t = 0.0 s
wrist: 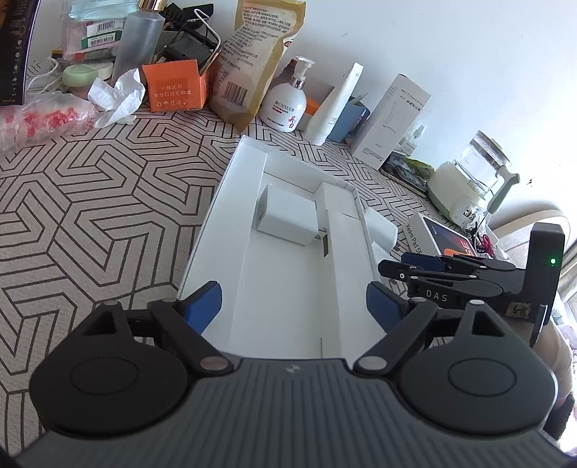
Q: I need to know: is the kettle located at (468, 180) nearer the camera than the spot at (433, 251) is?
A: Nope.
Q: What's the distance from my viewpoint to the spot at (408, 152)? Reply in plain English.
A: I'd say 676 millimetres.
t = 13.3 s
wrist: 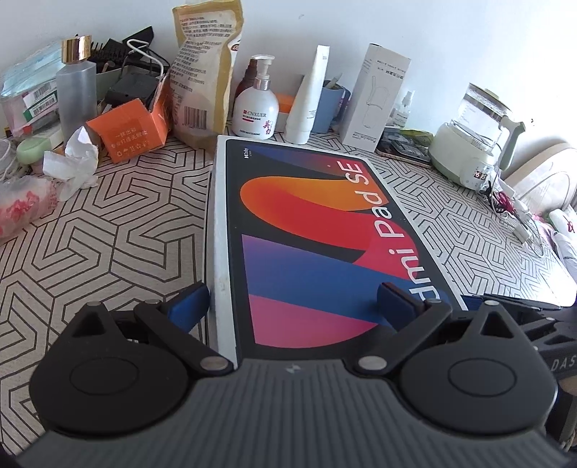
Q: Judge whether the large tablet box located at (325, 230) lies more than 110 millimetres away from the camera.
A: Yep.
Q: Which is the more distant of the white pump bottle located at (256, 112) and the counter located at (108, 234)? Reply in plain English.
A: Looks like the white pump bottle.
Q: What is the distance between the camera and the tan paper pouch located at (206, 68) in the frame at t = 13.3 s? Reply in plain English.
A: That's 295 millimetres.
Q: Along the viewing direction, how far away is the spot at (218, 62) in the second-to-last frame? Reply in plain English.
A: It's roughly 390 millimetres from the lens.
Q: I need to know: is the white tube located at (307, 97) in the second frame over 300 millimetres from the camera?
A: Yep.
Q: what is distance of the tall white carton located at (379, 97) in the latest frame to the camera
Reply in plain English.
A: Close to 462 millimetres.
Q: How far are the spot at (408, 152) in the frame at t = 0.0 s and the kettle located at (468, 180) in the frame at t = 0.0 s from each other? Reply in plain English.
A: Looks like 188 millimetres.
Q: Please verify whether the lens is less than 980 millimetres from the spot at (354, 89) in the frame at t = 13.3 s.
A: Yep.
